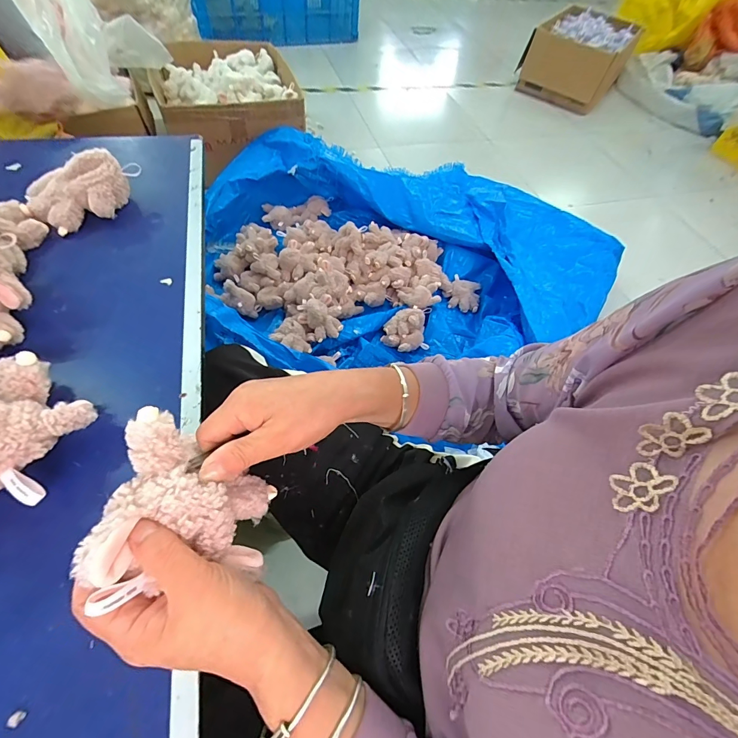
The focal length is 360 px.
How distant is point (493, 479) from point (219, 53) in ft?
6.10

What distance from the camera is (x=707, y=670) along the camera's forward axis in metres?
0.14

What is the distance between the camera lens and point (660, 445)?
0.638ft

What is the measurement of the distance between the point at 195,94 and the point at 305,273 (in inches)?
34.66

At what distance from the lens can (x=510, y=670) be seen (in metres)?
0.20

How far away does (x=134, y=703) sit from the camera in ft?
0.84

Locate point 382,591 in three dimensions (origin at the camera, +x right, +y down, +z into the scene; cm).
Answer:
(1.1, 18.8, 30.9)

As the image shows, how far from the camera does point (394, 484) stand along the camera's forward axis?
0.42 metres

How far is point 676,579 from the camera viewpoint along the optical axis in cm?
16.4

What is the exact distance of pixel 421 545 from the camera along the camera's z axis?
0.34 m

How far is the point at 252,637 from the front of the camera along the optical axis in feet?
0.75

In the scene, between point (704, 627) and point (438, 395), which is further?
point (438, 395)

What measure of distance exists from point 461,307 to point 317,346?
1.616 ft

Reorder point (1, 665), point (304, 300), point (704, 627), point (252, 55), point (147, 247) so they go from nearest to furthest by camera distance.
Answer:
point (704, 627) → point (1, 665) → point (147, 247) → point (304, 300) → point (252, 55)

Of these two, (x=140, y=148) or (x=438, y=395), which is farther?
(x=140, y=148)

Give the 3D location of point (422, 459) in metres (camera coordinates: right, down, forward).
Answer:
(0.072, 0.122, 0.490)

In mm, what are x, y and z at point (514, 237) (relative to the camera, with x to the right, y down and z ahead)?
(461, -417, 1158)

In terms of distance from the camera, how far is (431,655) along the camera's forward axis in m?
0.28

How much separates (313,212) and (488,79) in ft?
5.64

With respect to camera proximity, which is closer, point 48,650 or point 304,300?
point 48,650

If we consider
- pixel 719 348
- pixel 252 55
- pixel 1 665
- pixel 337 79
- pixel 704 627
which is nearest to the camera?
pixel 704 627

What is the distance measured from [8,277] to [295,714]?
496mm

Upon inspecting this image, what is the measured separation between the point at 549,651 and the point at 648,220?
6.223 feet
